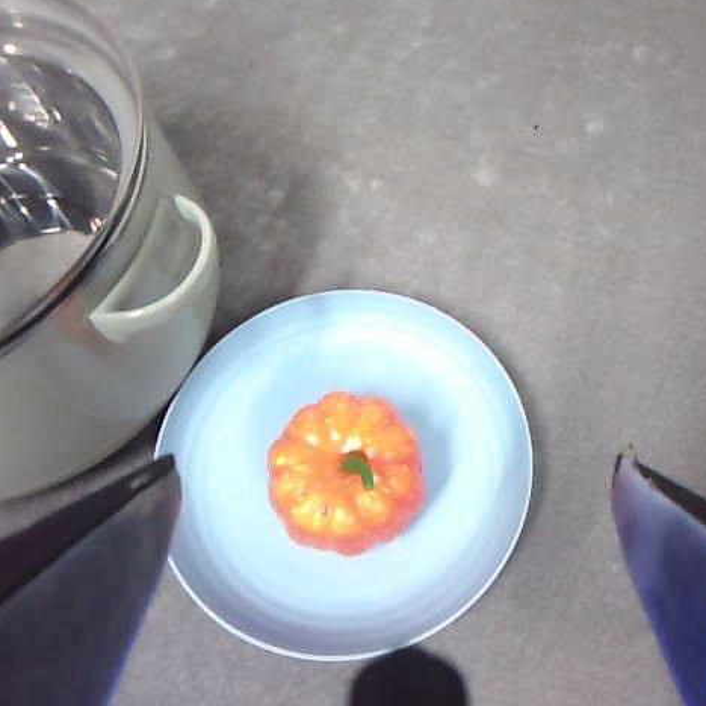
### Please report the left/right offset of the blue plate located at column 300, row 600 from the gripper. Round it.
left by 5 centimeters

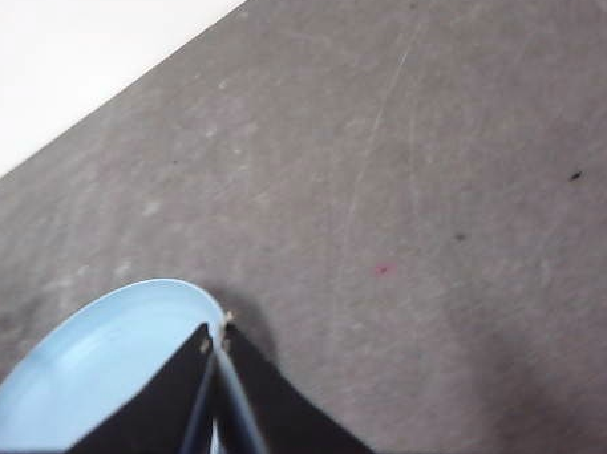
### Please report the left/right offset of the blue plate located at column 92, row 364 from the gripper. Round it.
left by 8 centimeters

